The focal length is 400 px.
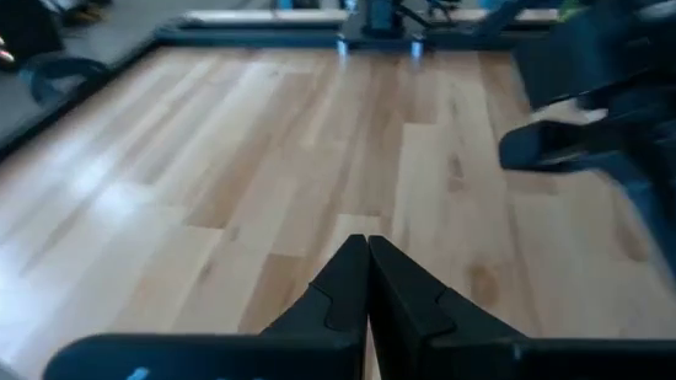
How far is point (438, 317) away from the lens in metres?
0.063

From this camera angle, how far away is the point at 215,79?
55.0cm

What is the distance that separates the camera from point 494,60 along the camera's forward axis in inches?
21.33

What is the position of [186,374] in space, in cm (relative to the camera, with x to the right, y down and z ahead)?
(-1.3, 1.6, 3.5)

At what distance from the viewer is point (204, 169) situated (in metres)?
0.389

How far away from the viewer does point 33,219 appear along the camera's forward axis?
13.65 inches

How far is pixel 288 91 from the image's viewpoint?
0.509 metres

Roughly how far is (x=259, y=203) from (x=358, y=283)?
27.9cm

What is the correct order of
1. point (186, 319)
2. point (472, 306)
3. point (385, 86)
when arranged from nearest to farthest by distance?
1. point (472, 306)
2. point (186, 319)
3. point (385, 86)

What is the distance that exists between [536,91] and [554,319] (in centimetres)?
14.5

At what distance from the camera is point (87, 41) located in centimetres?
313.8

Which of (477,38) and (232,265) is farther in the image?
(477,38)

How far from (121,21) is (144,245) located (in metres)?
3.936

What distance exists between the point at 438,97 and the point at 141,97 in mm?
382

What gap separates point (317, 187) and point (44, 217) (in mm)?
244

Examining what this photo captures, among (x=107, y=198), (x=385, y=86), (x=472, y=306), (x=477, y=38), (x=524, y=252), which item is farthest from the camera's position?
(x=477, y=38)

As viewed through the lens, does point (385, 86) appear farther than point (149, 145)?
Yes

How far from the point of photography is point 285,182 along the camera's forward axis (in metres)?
0.366

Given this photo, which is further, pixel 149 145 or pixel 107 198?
pixel 149 145

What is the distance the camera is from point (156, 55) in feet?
2.085

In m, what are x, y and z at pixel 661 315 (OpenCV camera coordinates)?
(0.199, 0.077, 0.243)

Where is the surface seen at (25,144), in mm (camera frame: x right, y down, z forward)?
(-356, -52, 446)
